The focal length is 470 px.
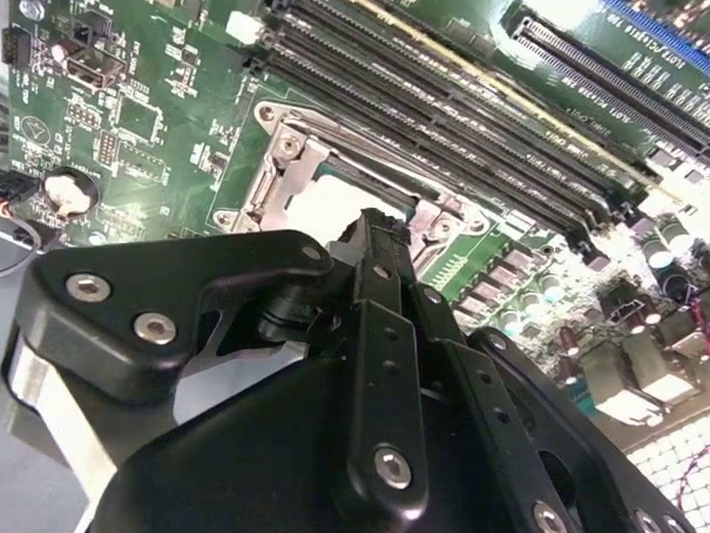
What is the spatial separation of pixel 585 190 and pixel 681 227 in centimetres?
4.1

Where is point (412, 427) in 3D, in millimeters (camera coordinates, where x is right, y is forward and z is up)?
(9, 71, -24)

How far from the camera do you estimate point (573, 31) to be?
0.144 m

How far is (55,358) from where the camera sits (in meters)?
0.066

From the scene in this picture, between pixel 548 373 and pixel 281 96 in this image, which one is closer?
pixel 281 96

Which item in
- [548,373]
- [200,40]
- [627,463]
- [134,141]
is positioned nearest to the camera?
[627,463]

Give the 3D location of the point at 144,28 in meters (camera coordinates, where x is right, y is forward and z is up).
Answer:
(-0.073, 0.159, 0.083)

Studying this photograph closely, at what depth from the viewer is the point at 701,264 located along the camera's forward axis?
7.42 inches

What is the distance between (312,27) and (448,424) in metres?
0.128

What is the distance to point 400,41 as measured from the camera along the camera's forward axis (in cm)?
14.9

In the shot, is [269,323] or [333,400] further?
[269,323]

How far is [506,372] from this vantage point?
0.109 metres

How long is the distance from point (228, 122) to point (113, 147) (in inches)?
2.13

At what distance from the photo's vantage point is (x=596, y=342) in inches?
8.87

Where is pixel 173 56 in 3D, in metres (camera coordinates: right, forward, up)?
(-0.065, 0.164, 0.075)

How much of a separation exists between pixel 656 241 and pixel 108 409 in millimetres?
198

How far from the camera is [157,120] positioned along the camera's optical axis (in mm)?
180

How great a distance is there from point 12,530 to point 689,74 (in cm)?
26.7

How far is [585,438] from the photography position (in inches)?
3.72

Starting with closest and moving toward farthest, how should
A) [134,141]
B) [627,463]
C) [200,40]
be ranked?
[627,463]
[200,40]
[134,141]

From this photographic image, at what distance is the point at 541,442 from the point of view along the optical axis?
98 millimetres

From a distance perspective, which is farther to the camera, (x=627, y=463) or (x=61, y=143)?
(x=61, y=143)

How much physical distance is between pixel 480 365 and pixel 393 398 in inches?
1.14
